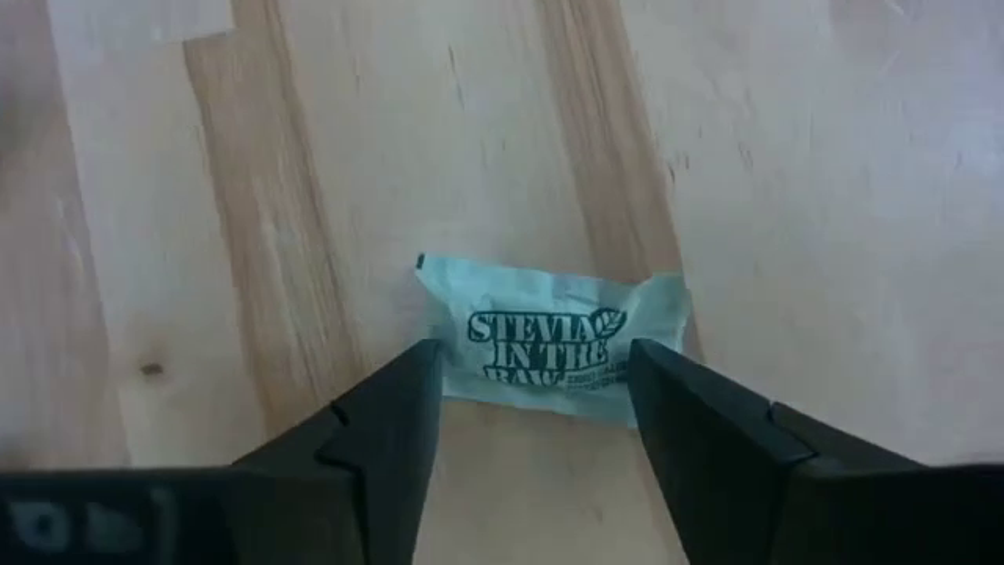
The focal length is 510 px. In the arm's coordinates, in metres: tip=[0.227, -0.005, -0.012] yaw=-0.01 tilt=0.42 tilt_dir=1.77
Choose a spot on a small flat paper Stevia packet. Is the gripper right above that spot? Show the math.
Small flat paper Stevia packet: at (552, 346)
Where the gripper would land: (548, 367)
Offset right in the image ~ 0.001 m
Offset up in the image ~ 0.005 m
Image right, in the arm's axes = (cos(yaw), sin(yaw)) = (cos(-0.01), sin(-0.01)) = (1.000, -0.010)
Image up, in the arm's axes = (-sin(yaw), cos(yaw)) = (0.010, 1.000)
Move = offset right * image right + offset up * image up = 0.001 * (1.000, -0.010) + 0.005 * (0.010, 1.000) = (0.001, 0.005) m
Goal = tip + move = (0.227, -0.005) + (0.001, 0.005) = (0.228, 0.000) m
Distance to move = sqrt(0.001**2 + 0.005**2) = 0.005 m
Lined up (within 0.02 m)? 0.005 < 0.02, so yes
